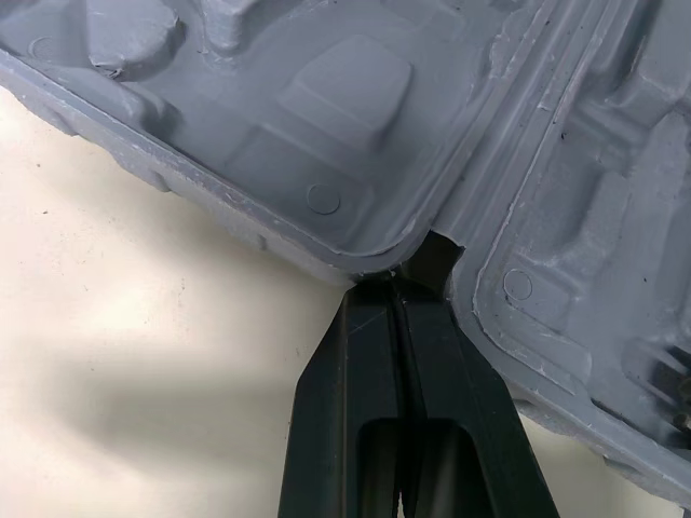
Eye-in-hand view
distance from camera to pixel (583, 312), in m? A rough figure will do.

about 0.10 m

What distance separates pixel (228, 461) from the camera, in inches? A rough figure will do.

about 3 in

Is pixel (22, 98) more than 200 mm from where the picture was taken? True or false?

false

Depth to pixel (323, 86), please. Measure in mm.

about 109 mm

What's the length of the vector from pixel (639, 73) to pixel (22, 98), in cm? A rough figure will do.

about 15 cm

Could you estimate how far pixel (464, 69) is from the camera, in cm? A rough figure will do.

about 12 cm

